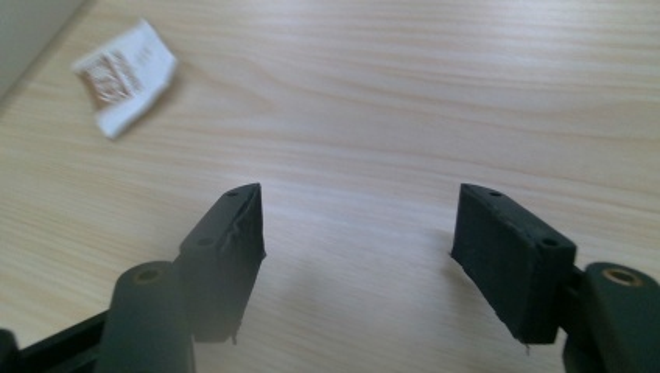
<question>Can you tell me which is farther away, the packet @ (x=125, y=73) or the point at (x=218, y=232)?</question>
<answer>The packet @ (x=125, y=73) is the farther one.</answer>
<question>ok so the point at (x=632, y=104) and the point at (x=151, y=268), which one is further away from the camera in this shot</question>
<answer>The more distant is the point at (x=632, y=104).</answer>
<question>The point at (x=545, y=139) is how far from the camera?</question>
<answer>5.2 inches from the camera.</answer>
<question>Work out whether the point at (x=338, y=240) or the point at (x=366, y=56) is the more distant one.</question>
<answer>The point at (x=366, y=56) lies farther out.</answer>
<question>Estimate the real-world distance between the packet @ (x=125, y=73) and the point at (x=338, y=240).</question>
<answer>Approximately 6.0 inches.</answer>
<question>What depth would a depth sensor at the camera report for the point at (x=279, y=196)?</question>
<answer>5.5 inches.</answer>
